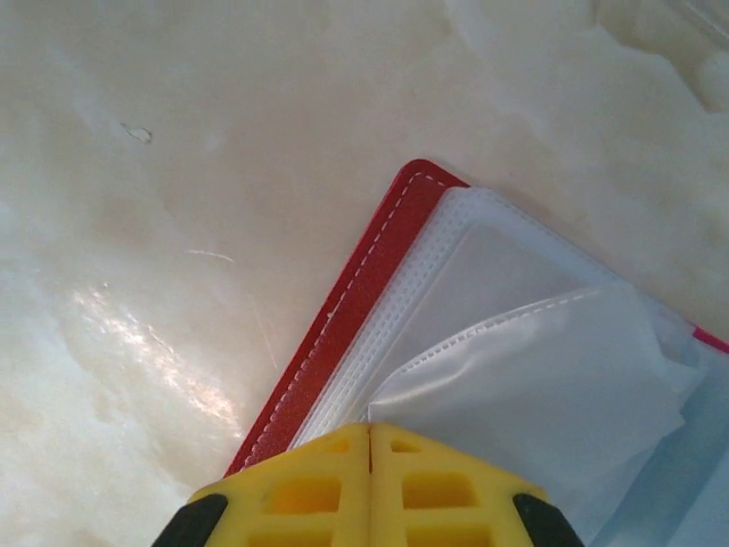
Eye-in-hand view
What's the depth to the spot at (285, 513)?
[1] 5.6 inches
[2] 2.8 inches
2

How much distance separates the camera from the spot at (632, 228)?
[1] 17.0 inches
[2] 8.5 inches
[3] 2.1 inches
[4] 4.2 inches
4

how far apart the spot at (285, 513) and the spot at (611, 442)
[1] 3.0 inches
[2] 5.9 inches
1

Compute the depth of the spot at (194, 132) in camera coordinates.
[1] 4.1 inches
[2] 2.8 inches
1

